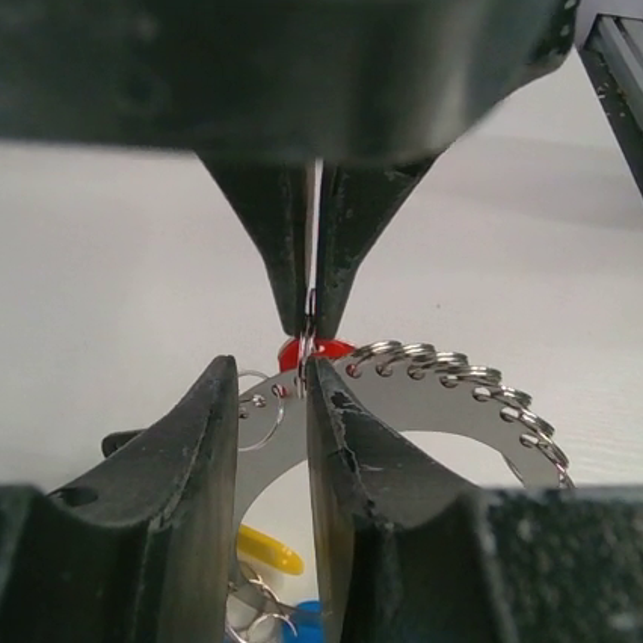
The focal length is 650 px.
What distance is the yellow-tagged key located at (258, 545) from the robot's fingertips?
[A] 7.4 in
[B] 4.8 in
[B]
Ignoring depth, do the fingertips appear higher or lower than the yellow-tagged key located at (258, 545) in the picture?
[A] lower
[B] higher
[B]
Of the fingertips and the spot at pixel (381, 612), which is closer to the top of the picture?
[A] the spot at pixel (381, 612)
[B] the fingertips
[B]
